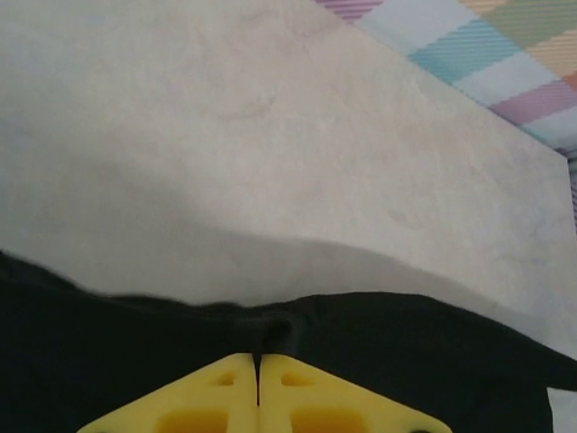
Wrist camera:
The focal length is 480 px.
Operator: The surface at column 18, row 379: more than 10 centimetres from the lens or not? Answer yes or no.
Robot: Yes.
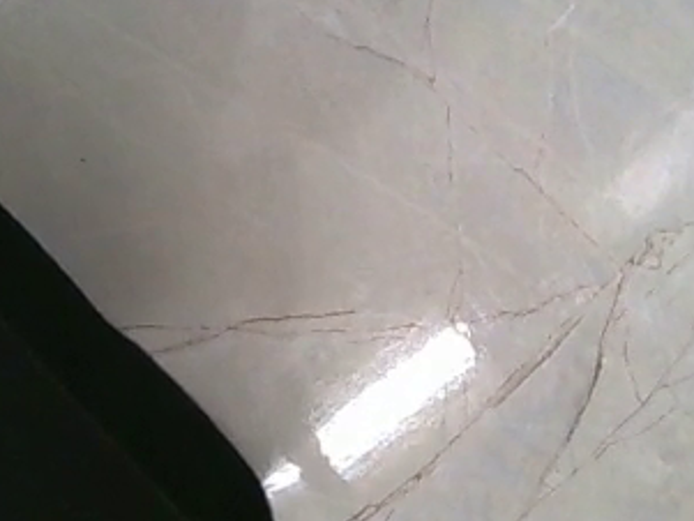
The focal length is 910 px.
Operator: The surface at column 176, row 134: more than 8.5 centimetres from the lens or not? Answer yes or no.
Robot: Yes.
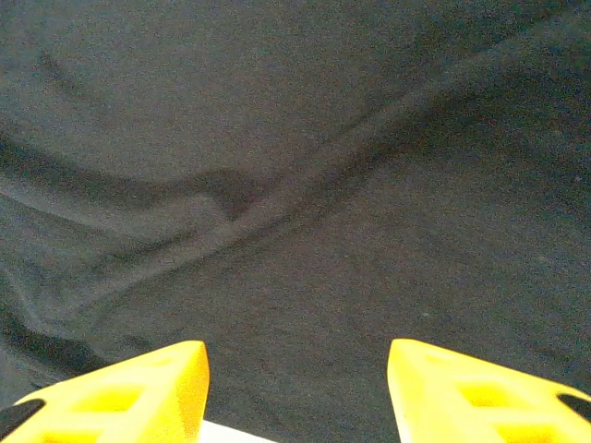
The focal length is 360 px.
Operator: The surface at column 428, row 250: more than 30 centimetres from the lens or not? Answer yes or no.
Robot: No.
